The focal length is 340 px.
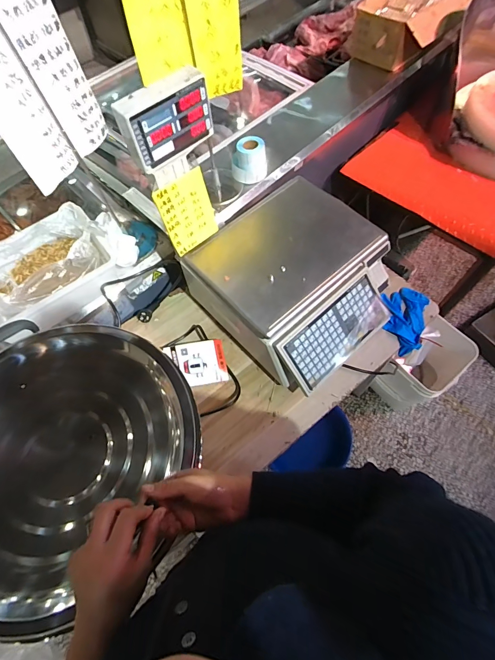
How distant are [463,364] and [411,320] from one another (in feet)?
1.798

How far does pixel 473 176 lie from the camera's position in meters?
1.111

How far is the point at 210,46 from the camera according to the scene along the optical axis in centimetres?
67.9

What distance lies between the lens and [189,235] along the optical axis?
70.9 centimetres

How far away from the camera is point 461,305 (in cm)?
171.2

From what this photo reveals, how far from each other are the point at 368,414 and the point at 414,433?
196 millimetres

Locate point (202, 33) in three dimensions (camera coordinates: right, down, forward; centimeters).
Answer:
(-8.8, -57.9, 65.9)

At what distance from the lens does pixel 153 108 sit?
503 mm

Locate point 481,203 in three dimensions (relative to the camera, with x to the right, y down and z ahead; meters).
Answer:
(0.736, -0.398, 1.060)

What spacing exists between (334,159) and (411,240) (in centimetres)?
90.2

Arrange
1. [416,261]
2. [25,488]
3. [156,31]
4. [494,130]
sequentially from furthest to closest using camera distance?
[416,261] > [494,130] > [156,31] > [25,488]

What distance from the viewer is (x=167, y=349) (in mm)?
802

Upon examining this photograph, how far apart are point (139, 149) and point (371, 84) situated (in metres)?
1.005

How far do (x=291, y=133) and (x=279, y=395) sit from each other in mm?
819

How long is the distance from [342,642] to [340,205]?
0.761m

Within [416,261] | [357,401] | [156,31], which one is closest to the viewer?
[156,31]

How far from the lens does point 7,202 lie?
132.9cm

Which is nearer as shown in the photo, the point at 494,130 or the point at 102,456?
the point at 102,456

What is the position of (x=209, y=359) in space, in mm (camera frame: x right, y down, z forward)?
(-89, 71, 799)

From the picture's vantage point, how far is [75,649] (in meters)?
0.318

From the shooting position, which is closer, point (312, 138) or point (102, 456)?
point (102, 456)

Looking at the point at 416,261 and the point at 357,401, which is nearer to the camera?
the point at 357,401

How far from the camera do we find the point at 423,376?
57.10 inches
